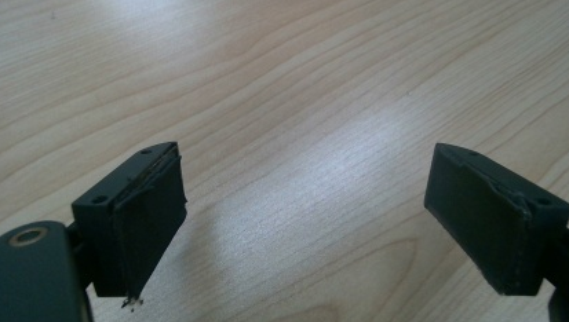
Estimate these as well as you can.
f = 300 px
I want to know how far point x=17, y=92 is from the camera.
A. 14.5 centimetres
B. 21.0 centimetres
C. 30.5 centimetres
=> A
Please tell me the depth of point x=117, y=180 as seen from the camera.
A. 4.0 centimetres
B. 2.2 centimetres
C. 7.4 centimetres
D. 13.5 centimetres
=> C
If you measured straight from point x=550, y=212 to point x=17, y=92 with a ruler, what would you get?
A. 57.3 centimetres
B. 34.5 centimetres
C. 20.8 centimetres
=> C
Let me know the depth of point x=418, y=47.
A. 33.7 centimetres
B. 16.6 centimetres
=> B
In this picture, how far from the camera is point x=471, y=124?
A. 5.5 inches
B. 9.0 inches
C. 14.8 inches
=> A
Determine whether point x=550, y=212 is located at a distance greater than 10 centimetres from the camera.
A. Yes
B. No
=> B
